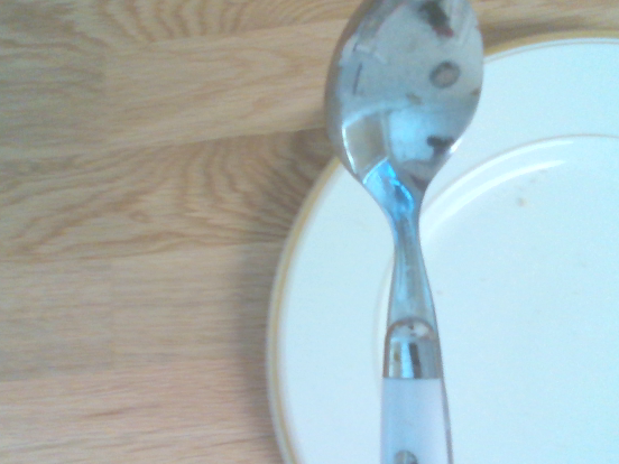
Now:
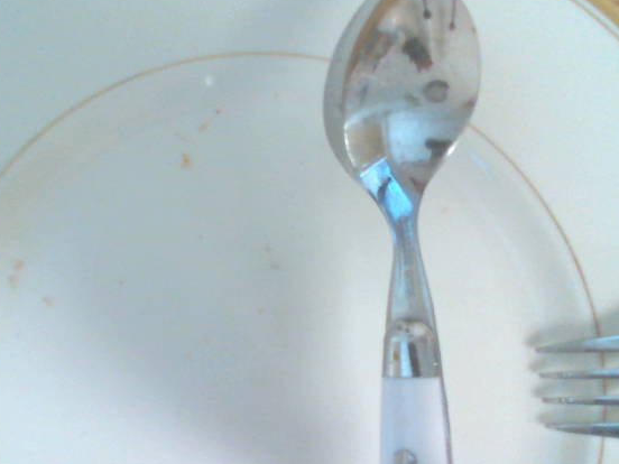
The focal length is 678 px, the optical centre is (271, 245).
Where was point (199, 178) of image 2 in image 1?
[533, 210]
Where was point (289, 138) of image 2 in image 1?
[589, 181]
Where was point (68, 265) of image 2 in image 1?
[455, 269]
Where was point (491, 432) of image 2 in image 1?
out of view
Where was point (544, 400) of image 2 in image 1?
out of view
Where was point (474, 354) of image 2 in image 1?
out of view
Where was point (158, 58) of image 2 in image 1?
[509, 137]
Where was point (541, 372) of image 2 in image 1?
out of view
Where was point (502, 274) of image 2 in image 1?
out of view
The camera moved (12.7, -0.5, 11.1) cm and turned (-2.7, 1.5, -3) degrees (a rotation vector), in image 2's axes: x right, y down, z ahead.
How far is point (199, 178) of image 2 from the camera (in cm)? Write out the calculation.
Match in image 1: (533, 210)
Lens distortion: small
Without the rotation = (533, 210) rotated by (2.7, -1.5, 3) degrees = (516, 192)
Parallax in x = 516 - 199 = 317 px
Pixels from centre = 516 - 271 = 245 px
Depth = (focal length × move right - pixels from centre × move ahead) / parallax = (678 × 12.7 - 245 × 11.1) / 317 = (8610.6 - 2719.5) / 317 = 5891.1 / 317 = 18.6 cm
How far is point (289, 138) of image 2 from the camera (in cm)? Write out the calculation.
Match in image 1: (589, 181)
Lens distortion: small
Without the rotation = (589, 181) rotated by (2.7, -1.5, 3) degrees = (573, 166)
Parallax in x = 573 - 289 = 284 px
Pixels from centre = 573 - 271 = 302 px
Depth = (focal length × move right - pixels from centre × move ahead) / parallax = (678 × 12.7 - 302 × 11.1) / 284 = (8610.6 - 3352.2) / 284 = 5258.4 / 284 = 18.5 cm
